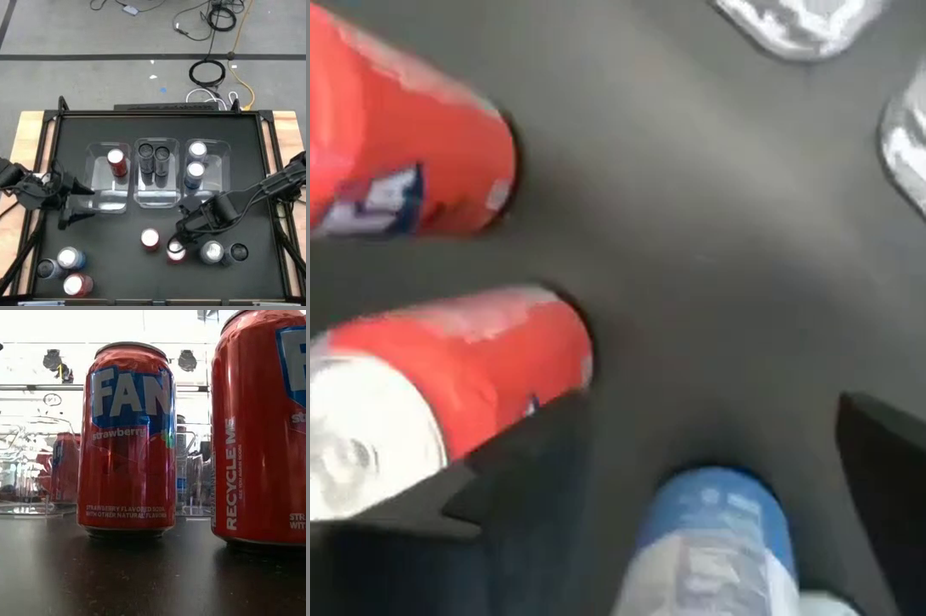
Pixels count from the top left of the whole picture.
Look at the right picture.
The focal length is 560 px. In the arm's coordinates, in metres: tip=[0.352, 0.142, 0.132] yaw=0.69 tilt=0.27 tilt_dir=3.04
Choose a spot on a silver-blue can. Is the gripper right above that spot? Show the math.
Silver-blue can: pixel (708, 530)
Where the gripper would land: (750, 306)
Gap right in the picture ≈ -0.010 m
Gap up in the picture ≈ -0.072 m
Picture right, in the arm's axes = (cos(yaw), sin(yaw)) = (cos(0.69), sin(0.69)) = (0.771, 0.637)
Picture up, in the arm's axes = (-sin(yaw), cos(yaw)) = (-0.637, 0.771)
Move = gap right × picture right + gap up × picture up = -0.010 × (0.771, 0.637) + (-0.072) × (-0.637, 0.771) = (0.038, -0.062) m
New position = tip + move = (0.352, 0.142) + (0.038, -0.062) = (0.390, 0.080) m
Length of the move = √(0.038² + (-0.062)²) = 0.073 m
Lined up (within 0.02 m)? 0.073 ≥ 0.02, so no
